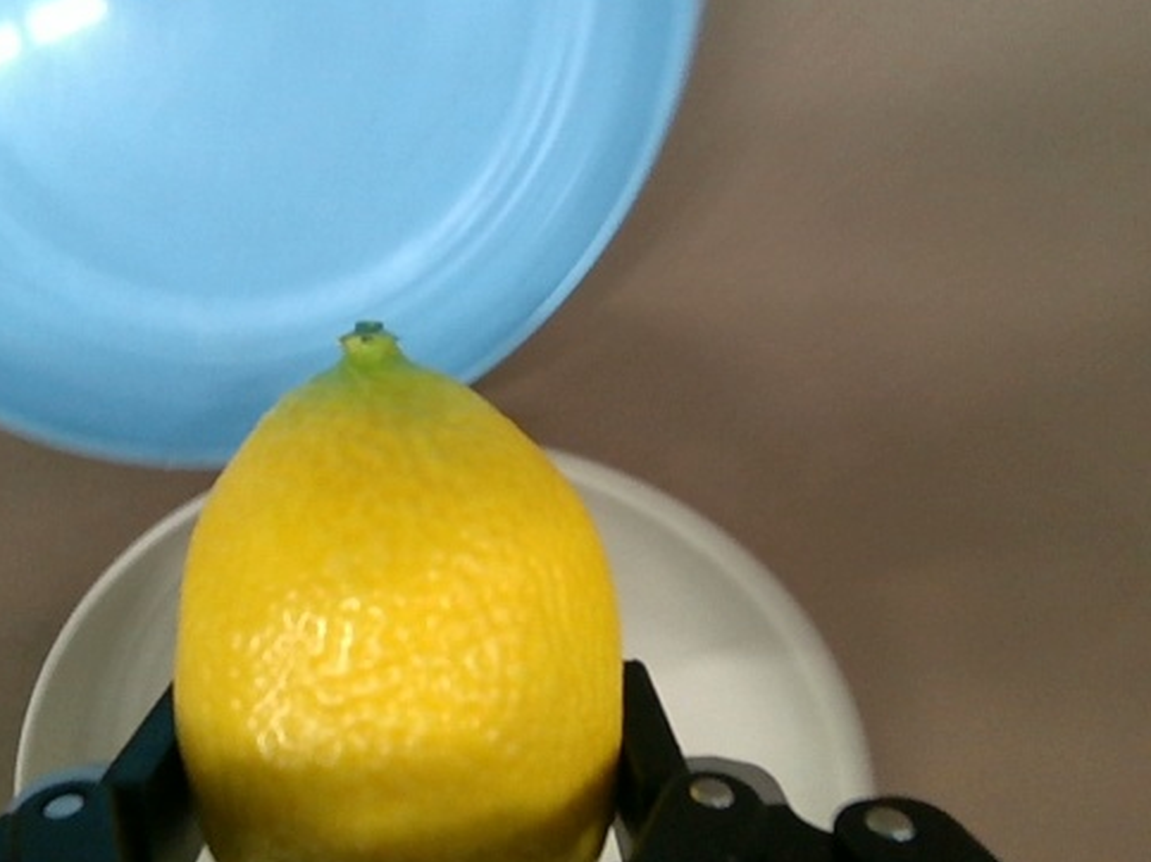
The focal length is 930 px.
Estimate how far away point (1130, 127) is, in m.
0.180
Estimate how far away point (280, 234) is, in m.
0.200
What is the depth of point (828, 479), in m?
0.202
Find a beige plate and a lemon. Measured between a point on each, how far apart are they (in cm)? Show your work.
Beige plate: at (747, 677), depth: about 20.2 cm
Lemon: at (399, 665), depth: about 11.0 cm
Difference across the image: about 7.7 cm
Depth difference = 20.2 - 11.0 = 9.2 cm
Total distance = sqrt(difference across the image^2 + depth difference^2) = sqrt(7.7^2 + 9.2^2) = 12.0 cm
